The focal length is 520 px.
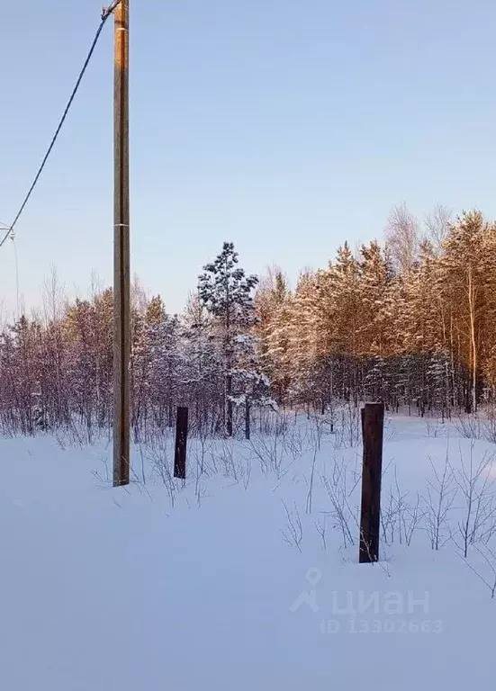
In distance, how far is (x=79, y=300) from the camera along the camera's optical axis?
2552 cm

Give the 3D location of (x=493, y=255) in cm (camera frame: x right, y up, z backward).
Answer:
(1112, 410, -2355)

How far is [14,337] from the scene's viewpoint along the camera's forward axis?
26.0 metres

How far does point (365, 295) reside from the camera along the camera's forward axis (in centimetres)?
2775

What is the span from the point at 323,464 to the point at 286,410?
23.7 m

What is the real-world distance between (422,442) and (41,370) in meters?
16.5

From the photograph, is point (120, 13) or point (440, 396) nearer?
point (120, 13)

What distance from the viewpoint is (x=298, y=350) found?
2938 cm

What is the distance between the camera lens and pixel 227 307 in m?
19.1

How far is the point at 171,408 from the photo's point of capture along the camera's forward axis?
20.1m

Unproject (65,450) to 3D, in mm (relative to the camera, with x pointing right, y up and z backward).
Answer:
(-3304, -1896, -9406)

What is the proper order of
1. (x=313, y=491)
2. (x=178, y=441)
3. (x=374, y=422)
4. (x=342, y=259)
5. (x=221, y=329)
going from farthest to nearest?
(x=342, y=259) → (x=221, y=329) → (x=178, y=441) → (x=313, y=491) → (x=374, y=422)

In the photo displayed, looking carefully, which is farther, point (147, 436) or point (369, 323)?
point (369, 323)

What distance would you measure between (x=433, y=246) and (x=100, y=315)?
2018 centimetres

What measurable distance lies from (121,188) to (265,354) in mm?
26096

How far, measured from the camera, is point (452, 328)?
2542cm

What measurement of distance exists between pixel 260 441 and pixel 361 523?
5777 mm

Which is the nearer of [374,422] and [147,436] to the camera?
[374,422]

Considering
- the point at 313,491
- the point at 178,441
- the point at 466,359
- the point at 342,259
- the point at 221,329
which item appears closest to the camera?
the point at 313,491

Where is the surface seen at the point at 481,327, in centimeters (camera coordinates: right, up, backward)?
(1126, 89, -2512)

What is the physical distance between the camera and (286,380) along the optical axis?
34312mm

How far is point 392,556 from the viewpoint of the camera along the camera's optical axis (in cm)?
331

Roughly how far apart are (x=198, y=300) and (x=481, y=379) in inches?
587
